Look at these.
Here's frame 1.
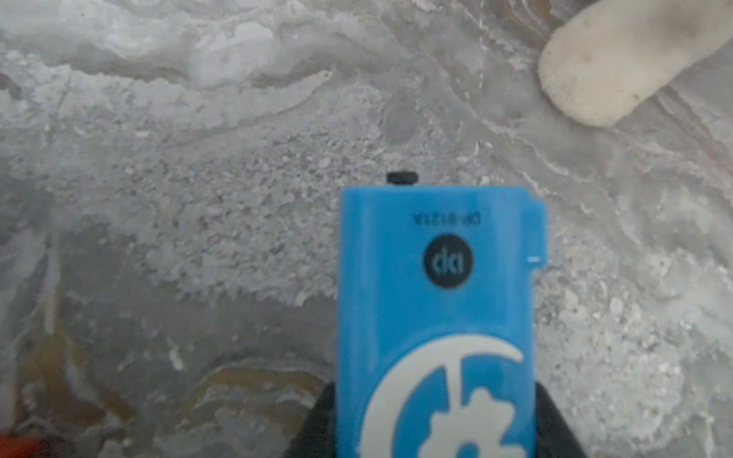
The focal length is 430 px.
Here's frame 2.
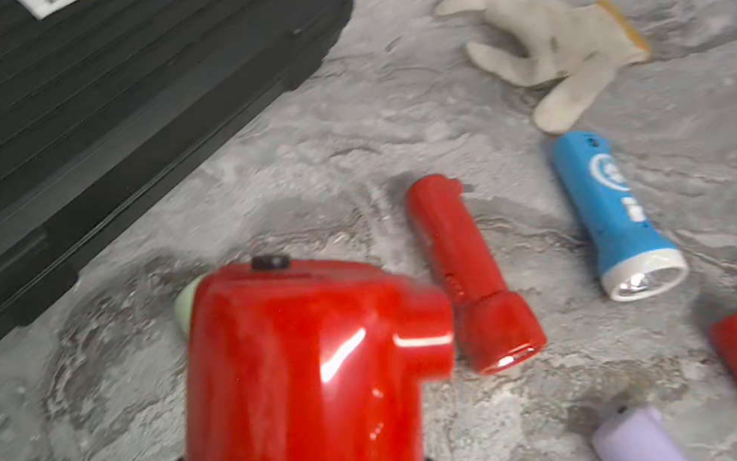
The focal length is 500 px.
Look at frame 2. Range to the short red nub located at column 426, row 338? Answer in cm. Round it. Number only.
7
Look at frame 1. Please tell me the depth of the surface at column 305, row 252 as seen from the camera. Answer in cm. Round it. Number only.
12
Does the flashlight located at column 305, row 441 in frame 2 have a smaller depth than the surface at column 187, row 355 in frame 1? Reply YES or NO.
YES
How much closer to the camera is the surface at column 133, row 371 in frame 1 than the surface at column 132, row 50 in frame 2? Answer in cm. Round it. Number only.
16
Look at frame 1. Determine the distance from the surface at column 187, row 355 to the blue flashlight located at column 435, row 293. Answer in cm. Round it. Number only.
7
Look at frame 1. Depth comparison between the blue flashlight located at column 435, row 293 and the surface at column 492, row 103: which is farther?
surface at column 492, row 103
